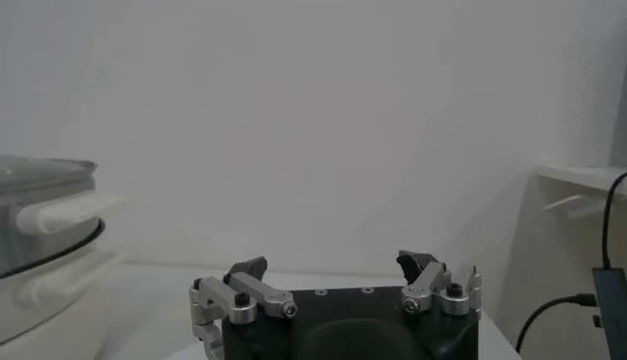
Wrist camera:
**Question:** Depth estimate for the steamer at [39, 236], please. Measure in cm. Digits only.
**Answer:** 29.1

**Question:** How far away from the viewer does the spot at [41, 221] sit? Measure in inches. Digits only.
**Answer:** 10.6

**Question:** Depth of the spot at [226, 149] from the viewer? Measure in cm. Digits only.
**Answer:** 60.3

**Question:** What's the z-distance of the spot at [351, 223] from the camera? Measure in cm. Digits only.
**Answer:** 61.8

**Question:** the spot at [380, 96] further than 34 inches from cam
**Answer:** No

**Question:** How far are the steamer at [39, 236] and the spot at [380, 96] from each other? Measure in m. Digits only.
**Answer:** 0.507

